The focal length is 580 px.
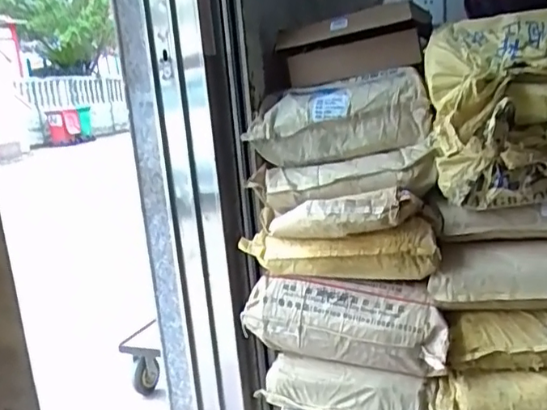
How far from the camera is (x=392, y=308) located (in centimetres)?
125.8

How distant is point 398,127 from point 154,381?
125.9 cm

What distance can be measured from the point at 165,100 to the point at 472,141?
2.327 ft

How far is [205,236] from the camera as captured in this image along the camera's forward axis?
4.597 feet

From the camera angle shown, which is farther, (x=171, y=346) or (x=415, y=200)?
(x=171, y=346)

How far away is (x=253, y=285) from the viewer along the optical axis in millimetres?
1356

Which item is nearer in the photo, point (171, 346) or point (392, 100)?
point (392, 100)

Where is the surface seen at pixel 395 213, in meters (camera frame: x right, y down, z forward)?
(0.252, 0.018, 1.192)

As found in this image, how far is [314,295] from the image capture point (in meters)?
1.31

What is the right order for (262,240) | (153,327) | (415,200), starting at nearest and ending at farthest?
1. (415,200)
2. (262,240)
3. (153,327)

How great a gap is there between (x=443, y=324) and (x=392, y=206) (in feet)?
0.91

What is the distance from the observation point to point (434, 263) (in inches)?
46.69

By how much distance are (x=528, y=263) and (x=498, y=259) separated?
0.06m

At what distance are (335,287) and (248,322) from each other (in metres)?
0.23

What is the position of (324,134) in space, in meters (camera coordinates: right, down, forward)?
(0.110, -0.152, 1.260)

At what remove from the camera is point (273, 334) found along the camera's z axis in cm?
134.9

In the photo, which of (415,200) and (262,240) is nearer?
(415,200)

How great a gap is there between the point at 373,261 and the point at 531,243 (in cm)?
32.5

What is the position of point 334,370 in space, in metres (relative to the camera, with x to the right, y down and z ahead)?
(0.141, 0.381, 1.328)

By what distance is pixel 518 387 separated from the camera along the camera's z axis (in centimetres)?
119.0

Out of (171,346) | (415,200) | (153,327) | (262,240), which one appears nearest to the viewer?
(415,200)

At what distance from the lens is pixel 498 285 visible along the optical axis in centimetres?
114.3

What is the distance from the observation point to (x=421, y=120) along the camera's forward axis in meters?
1.35
